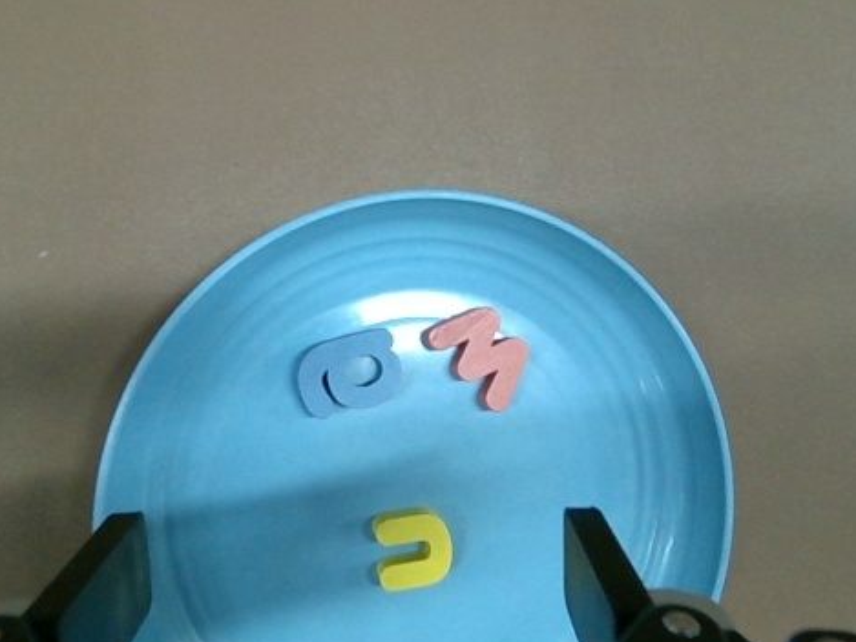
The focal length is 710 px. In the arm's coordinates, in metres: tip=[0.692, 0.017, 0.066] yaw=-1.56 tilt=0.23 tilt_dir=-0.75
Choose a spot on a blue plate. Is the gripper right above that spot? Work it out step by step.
Blue plate: pixel (260, 495)
Where the gripper would land: (337, 457)
Offset right in the image ≈ -0.024 m
Offset up in the image ≈ -0.011 m
Image right, in the arm's axes = (cos(yaw), sin(yaw)) = (cos(-1.56), sin(-1.56)) = (0.011, -1.000)
Image up, in the arm's axes = (-sin(yaw), cos(yaw)) = (1.000, 0.011)
Move = offset right * image right + offset up * image up = -0.024 * (0.011, -1.000) + (-0.011) * (1.000, 0.011) = (-0.011, 0.024) m
Goal = tip + move = (0.692, 0.017) + (-0.011, 0.024) = (0.681, 0.041) m
Length of the move = sqrt((-0.011)^2 + 0.024^2) = 0.026 m
Lined up (within 0.02 m)? 0.026 >= 0.02, so no
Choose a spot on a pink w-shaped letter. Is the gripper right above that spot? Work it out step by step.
Pink w-shaped letter: pixel (482, 358)
Where the gripper would land: (337, 457)
Offset right in the image ≈ 0.048 m
Offset up in the image ≈ 0.030 m
Image right, in the arm's axes = (cos(yaw), sin(yaw)) = (cos(-1.56), sin(-1.56)) = (0.011, -1.000)
Image up, in the arm's axes = (-sin(yaw), cos(yaw)) = (1.000, 0.011)
Move = offset right * image right + offset up * image up = 0.048 * (0.011, -1.000) + 0.030 * (1.000, 0.011) = (0.031, -0.048) m
Goal = tip + move = (0.692, 0.017) + (0.031, -0.048) = (0.723, -0.031) m
Length of the move = sqrt(0.031^2 + (-0.048)^2) = 0.057 m
Lined up (within 0.02 m)? 0.057 >= 0.02, so no
